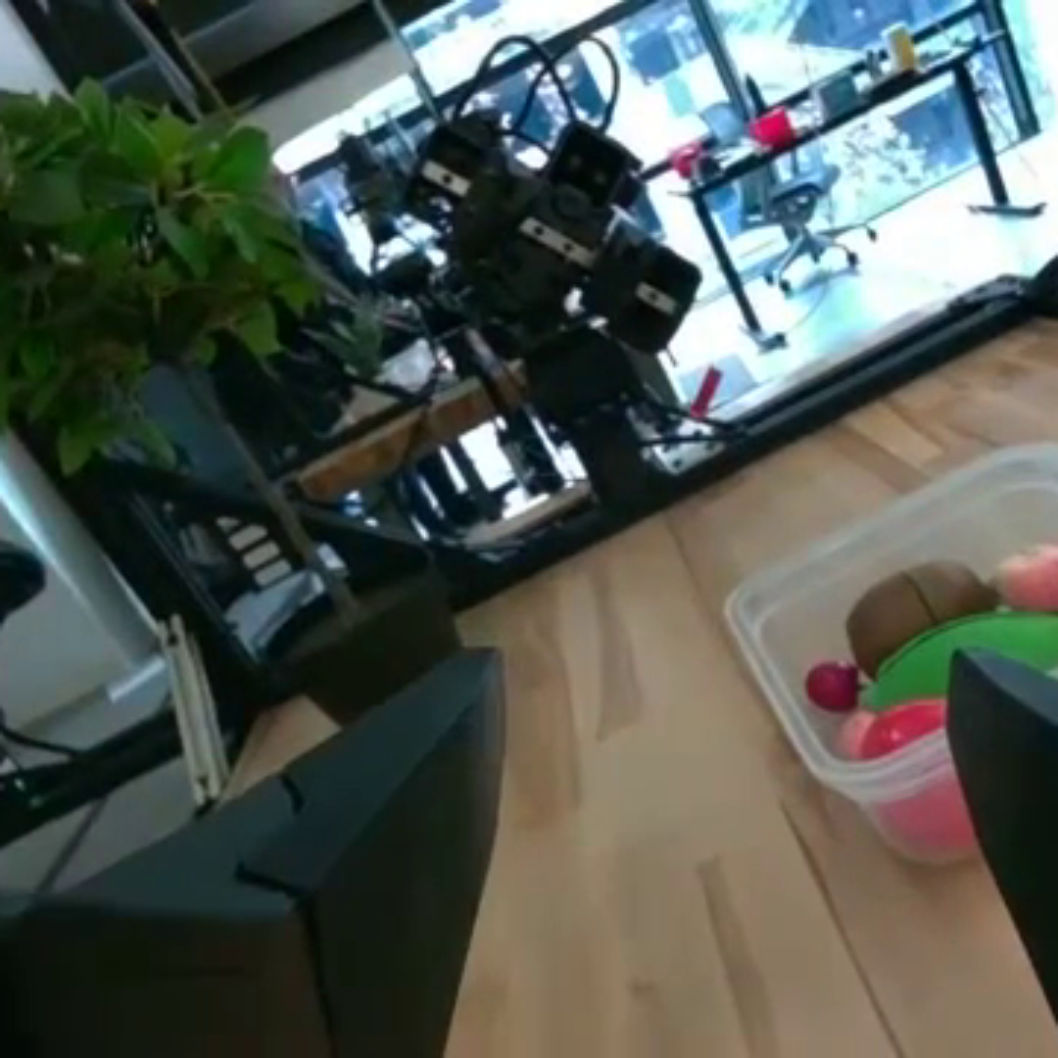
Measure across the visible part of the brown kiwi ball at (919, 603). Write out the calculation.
Physical span ≈ 6.4 cm
Opposite edges: (851, 640), (978, 573)
Span in the image = √((978 - 851)² + (640 - 573)²) = 144 px
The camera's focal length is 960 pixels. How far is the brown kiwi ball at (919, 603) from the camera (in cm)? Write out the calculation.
Distance = focal length · physical span / span in the image = 960 · 6.4 / 144 = 42.7 cm
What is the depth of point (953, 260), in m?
3.676
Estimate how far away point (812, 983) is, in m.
0.323
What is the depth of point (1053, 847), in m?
0.085
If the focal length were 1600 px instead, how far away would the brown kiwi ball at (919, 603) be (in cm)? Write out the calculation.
Distance = focal length · physical span / span in the image = 1600 · 6.4 / 144 = 71.1 cm
